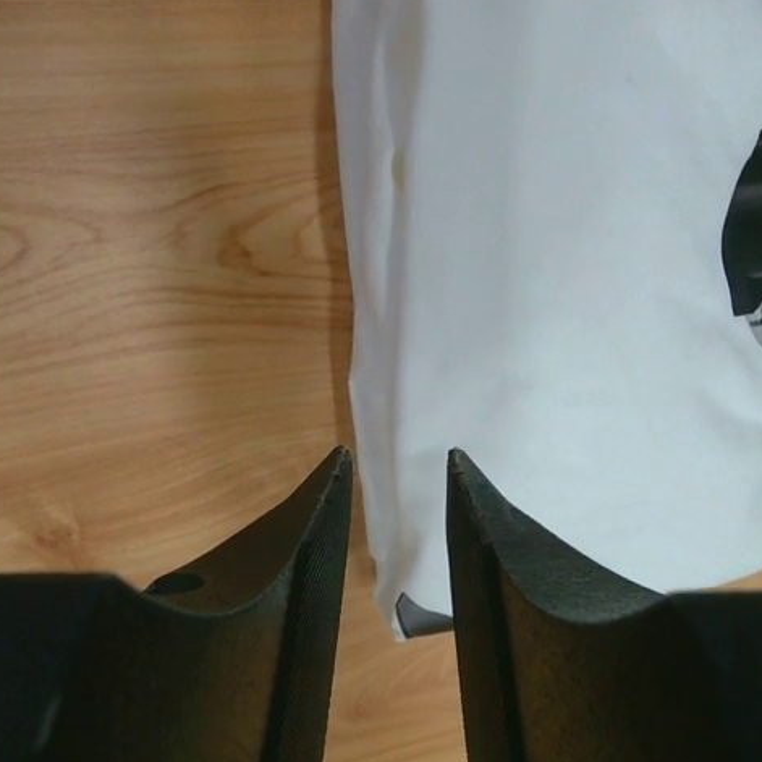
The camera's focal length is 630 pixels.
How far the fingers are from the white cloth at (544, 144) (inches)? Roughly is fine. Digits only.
3

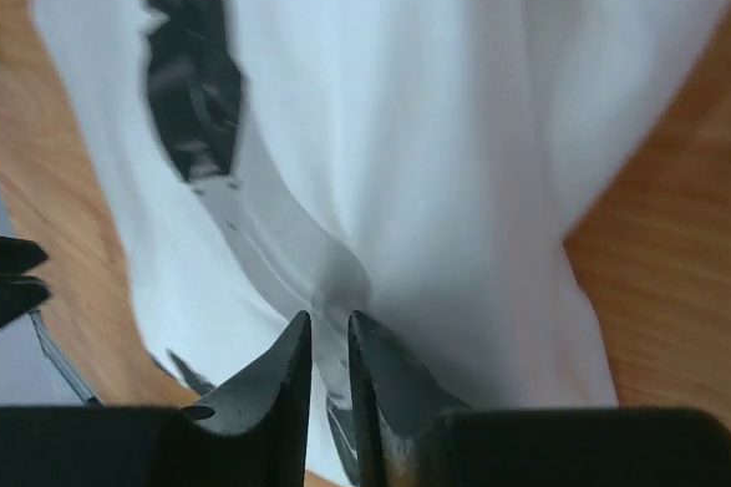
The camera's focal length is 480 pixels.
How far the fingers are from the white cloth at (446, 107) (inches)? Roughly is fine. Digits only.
3

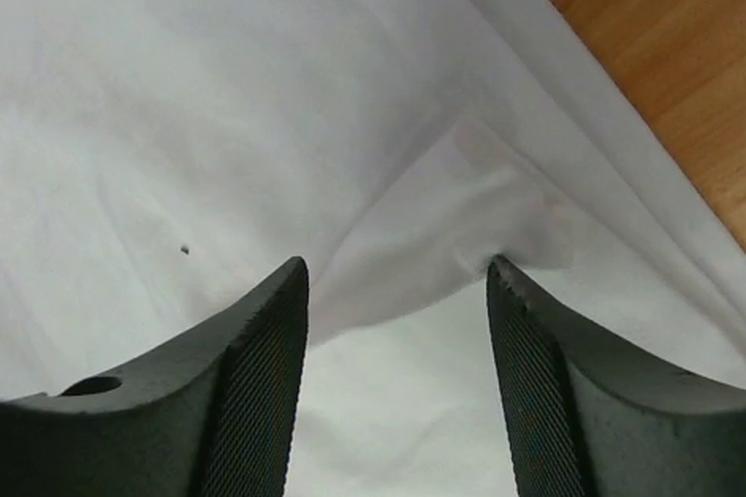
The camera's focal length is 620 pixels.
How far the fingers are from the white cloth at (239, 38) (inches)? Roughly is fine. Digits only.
3

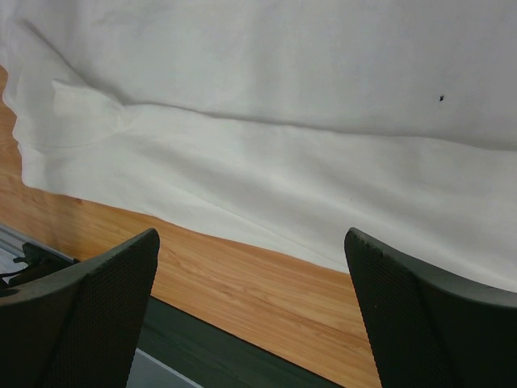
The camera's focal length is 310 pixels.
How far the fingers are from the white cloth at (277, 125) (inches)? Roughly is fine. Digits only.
5

